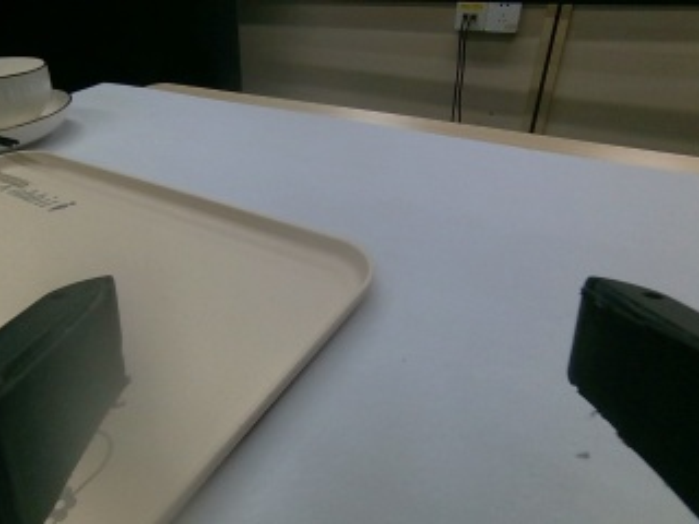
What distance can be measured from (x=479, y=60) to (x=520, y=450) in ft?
5.40

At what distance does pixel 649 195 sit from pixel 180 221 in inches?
13.56

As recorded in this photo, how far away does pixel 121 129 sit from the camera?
48.9 cm

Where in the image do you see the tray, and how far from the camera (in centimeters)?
[169,271], 27.3 centimeters

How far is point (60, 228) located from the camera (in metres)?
0.32

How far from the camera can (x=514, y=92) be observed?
1609 millimetres

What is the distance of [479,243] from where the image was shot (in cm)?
31.1

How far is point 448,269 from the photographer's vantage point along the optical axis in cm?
28.7

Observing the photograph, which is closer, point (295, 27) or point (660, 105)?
point (660, 105)

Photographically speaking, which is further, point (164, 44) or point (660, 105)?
point (660, 105)

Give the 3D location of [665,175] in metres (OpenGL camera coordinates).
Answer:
(0.251, 0.069, -0.405)

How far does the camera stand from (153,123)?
506mm

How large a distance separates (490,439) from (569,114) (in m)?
1.61

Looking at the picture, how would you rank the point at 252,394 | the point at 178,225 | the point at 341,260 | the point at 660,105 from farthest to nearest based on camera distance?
the point at 660,105 > the point at 178,225 > the point at 341,260 > the point at 252,394

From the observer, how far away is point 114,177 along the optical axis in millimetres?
365

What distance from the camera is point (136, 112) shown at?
54.1 centimetres

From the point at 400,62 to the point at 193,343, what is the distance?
1.70 meters

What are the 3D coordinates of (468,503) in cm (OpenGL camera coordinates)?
(4.1, -8.4, -16.9)
